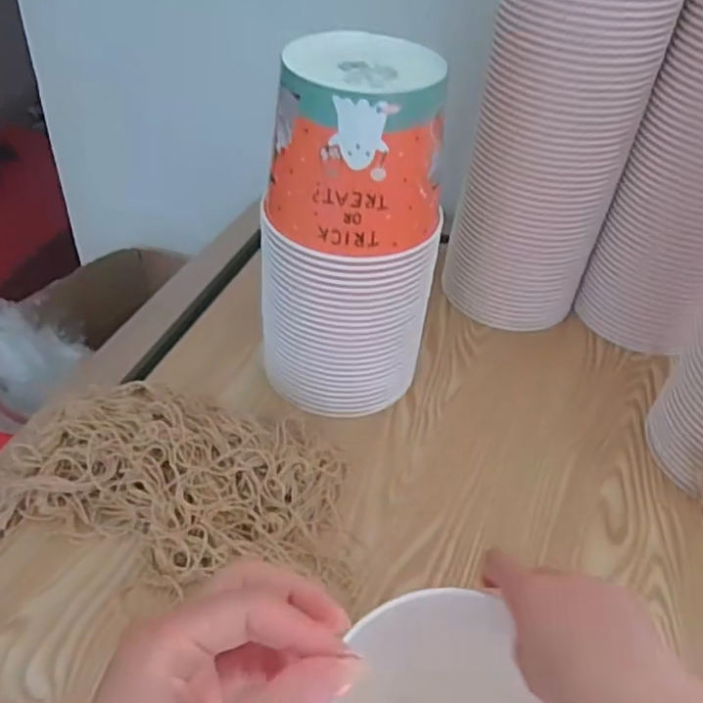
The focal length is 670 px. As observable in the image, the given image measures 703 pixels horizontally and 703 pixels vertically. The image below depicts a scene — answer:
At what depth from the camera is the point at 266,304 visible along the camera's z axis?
0.649 meters

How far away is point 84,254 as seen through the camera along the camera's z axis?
128.5cm

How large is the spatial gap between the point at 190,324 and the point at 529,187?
1.312 ft

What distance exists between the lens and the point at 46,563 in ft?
1.769

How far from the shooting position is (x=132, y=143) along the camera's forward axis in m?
1.206

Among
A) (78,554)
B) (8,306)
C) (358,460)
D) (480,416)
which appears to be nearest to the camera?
(78,554)

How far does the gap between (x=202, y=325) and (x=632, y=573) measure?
500mm

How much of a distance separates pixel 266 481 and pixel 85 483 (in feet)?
0.494

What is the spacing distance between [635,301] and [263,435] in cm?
44.7

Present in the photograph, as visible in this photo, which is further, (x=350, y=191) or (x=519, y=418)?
(x=519, y=418)

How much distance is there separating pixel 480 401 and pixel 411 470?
0.124 meters

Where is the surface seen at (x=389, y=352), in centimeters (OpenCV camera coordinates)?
(3.7, 0.1, 66.0)

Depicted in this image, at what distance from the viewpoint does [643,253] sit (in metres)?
0.736

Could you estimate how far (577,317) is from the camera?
82.2 cm

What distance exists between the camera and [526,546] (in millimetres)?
584

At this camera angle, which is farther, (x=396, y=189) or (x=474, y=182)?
(x=474, y=182)

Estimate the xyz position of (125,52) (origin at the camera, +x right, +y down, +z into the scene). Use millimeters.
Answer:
(-377, -500, 1123)

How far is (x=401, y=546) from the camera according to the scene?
1.897ft

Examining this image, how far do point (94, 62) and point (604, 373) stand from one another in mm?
941

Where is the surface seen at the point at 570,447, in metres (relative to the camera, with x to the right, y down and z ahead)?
(0.218, 0.096, 0.669)

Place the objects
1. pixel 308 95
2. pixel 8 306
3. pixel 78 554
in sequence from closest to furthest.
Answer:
pixel 308 95 < pixel 78 554 < pixel 8 306

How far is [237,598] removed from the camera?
0.242m
